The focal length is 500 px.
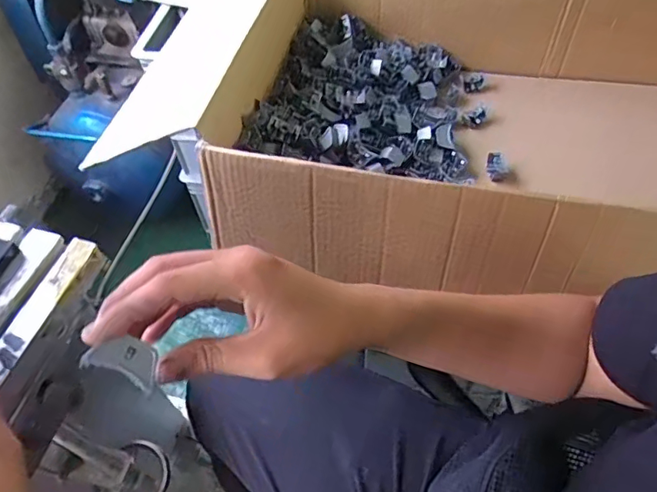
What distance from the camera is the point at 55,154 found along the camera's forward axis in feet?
4.003

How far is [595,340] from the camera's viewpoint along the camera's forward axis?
378mm

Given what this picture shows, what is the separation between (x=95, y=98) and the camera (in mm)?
1188

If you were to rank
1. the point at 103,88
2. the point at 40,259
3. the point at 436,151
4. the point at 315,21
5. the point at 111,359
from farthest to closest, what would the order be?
the point at 103,88
the point at 315,21
the point at 436,151
the point at 40,259
the point at 111,359

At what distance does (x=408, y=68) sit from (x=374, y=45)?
72 mm

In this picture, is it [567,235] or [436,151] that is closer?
[567,235]

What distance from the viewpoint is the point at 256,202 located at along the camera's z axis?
52.0 cm

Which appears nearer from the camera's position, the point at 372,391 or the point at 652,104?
the point at 372,391

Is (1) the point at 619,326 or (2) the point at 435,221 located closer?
(1) the point at 619,326

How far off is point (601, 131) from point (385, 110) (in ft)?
1.364

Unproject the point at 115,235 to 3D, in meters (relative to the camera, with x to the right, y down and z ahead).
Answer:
(-0.699, -0.034, 1.641)

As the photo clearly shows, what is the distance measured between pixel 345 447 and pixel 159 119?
779 mm

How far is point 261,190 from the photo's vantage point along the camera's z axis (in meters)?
0.508

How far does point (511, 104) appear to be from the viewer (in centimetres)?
82.5

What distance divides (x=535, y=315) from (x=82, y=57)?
4.461 ft

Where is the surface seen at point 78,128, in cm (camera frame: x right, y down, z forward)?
(-58.5, -27.5, 117.5)

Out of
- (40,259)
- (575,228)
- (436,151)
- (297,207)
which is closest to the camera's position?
(40,259)

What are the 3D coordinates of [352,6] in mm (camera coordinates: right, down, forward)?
(40, -394, 824)

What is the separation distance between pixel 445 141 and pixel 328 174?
0.900 ft

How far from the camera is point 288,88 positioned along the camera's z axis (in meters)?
0.687

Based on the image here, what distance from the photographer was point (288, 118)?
2.081 feet

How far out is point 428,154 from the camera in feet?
2.193

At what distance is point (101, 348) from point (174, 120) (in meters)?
0.854
